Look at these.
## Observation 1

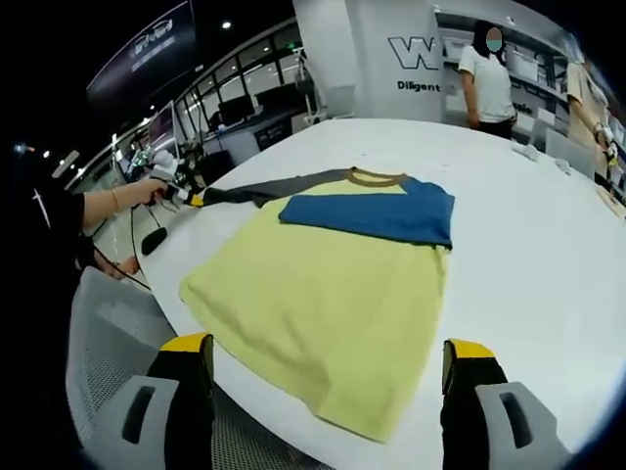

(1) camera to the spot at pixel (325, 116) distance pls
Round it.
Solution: 216 centimetres
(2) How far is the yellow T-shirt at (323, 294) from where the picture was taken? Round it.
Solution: 24 centimetres
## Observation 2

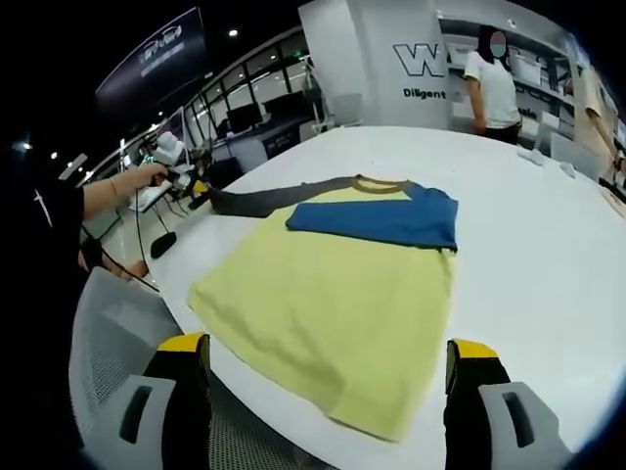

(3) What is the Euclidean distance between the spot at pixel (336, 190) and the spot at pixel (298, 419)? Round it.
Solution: 42 centimetres
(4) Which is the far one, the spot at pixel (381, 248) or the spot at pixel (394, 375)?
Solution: the spot at pixel (381, 248)
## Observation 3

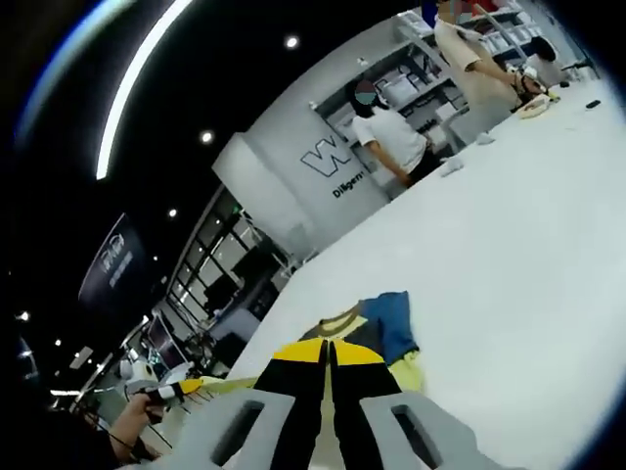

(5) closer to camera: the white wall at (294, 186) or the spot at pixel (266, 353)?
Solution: the spot at pixel (266, 353)
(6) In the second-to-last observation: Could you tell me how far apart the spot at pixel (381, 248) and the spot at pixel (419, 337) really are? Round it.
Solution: 14 centimetres
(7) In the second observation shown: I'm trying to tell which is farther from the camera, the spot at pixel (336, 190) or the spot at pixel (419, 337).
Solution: the spot at pixel (336, 190)
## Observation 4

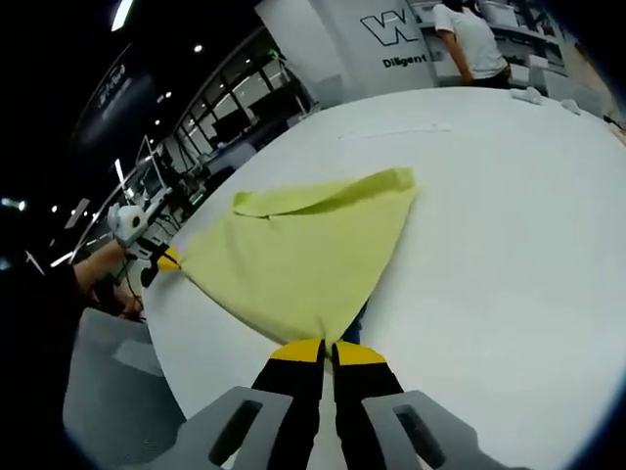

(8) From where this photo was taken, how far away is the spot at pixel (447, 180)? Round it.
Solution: 21 centimetres
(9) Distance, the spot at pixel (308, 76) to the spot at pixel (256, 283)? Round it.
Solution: 259 centimetres
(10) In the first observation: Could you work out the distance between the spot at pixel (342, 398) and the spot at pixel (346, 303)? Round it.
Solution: 10 centimetres
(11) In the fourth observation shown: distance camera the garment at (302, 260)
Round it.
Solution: 20 centimetres
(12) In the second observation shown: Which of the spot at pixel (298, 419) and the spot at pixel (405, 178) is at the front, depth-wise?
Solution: the spot at pixel (298, 419)
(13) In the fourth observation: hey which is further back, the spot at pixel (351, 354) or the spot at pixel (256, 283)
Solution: the spot at pixel (256, 283)
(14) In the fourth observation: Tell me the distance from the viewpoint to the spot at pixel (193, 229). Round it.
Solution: 49 centimetres
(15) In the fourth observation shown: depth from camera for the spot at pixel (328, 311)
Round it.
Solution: 15 centimetres
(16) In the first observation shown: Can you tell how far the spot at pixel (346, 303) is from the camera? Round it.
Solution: 22 centimetres
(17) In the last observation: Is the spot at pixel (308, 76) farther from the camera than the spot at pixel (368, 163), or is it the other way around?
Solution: the spot at pixel (308, 76)
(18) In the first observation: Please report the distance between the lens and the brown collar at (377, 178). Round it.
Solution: 41 centimetres
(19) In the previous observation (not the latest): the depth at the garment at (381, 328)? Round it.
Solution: 32 centimetres
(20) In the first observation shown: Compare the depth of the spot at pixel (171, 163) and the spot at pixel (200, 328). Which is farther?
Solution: the spot at pixel (171, 163)
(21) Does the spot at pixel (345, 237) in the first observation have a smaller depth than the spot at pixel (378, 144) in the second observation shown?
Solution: yes
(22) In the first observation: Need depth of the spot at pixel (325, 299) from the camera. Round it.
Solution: 23 centimetres
